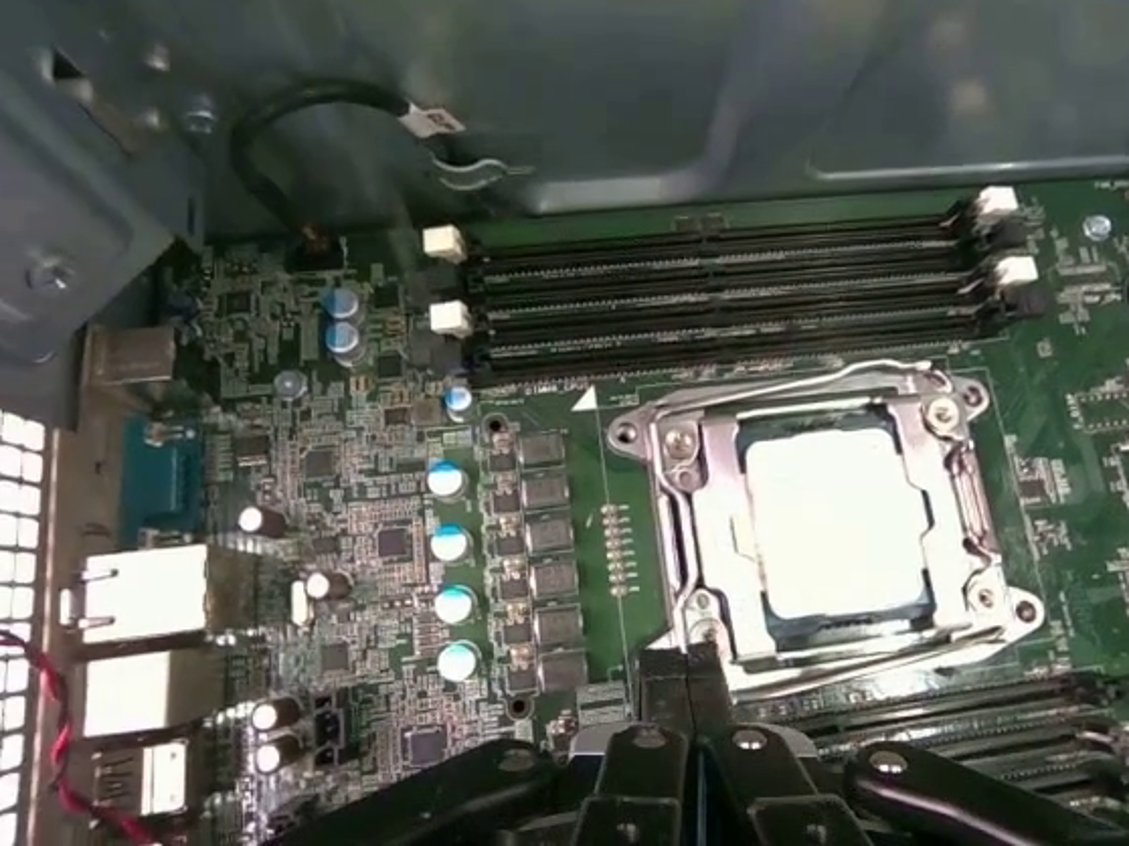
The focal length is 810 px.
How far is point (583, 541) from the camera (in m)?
0.195
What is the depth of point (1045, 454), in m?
0.213
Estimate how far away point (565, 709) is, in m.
0.184
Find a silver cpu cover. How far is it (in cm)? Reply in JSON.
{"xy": [830, 551], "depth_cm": 19.2}
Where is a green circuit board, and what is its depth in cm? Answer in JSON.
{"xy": [1121, 432], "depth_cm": 21.7}
